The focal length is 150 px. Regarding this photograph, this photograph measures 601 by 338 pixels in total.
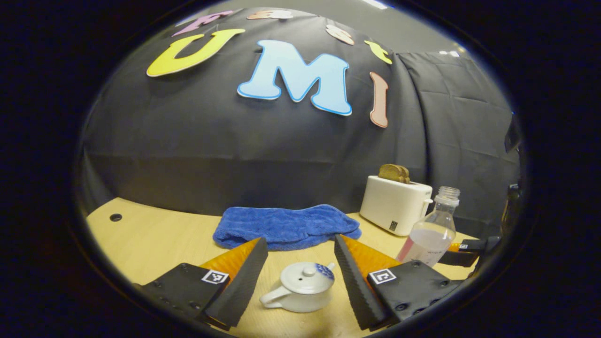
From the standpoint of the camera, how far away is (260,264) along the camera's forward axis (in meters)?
0.115

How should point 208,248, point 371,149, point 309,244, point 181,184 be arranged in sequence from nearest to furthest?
point 208,248
point 309,244
point 181,184
point 371,149

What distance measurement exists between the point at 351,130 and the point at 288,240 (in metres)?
0.434

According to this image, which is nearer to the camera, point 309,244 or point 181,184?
point 309,244

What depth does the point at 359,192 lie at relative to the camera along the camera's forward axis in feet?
1.776

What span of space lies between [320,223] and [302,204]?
0.113 metres

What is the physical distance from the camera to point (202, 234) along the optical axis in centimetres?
26.7

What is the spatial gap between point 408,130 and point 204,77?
88.9 cm

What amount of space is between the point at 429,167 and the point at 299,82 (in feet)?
2.466

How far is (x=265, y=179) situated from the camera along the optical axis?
41.2 cm

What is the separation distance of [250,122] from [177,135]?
0.219 metres

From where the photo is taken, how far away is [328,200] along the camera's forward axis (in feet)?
1.632

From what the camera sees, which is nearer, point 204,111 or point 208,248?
point 208,248

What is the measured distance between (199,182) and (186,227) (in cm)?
14.6

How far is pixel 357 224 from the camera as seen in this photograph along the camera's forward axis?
34.4 cm

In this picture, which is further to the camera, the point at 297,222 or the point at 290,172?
the point at 290,172

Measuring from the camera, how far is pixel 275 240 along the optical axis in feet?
0.891

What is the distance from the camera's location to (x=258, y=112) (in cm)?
36.9

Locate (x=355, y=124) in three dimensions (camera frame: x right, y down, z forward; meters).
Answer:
(0.196, -0.195, 0.486)

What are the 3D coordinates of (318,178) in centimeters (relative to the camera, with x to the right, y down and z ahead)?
(5.6, 1.9, 46.8)

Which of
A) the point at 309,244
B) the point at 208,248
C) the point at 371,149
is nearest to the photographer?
the point at 208,248

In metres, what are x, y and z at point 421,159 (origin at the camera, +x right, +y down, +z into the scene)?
(0.631, -0.079, 0.588)

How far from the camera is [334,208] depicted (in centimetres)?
46.3
